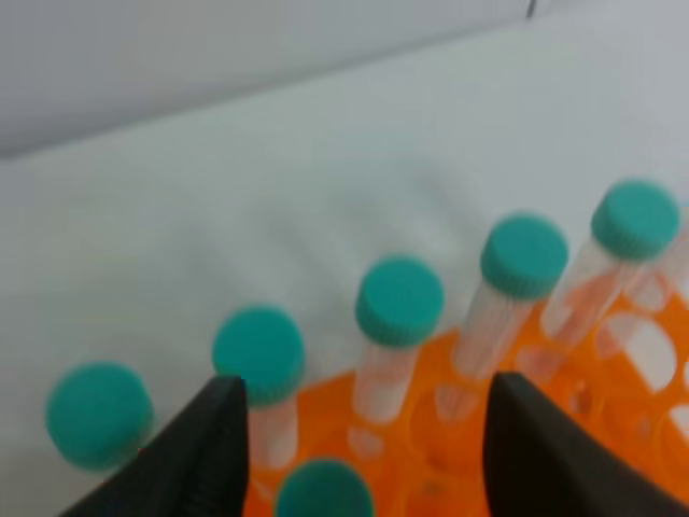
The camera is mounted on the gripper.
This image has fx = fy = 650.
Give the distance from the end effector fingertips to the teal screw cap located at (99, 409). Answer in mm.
Looks like 48 mm.
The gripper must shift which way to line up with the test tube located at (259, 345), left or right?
Left, no doubt.
